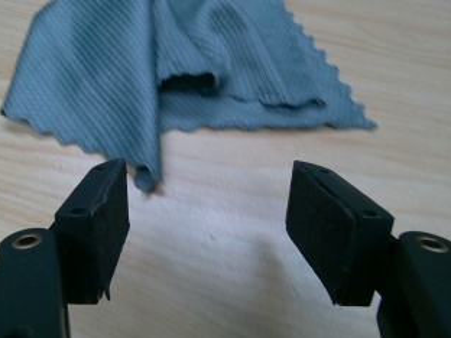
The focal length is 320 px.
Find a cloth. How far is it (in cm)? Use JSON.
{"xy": [179, 68], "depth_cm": 14.3}
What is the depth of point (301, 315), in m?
0.105
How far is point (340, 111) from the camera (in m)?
0.150
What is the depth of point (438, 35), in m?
0.180
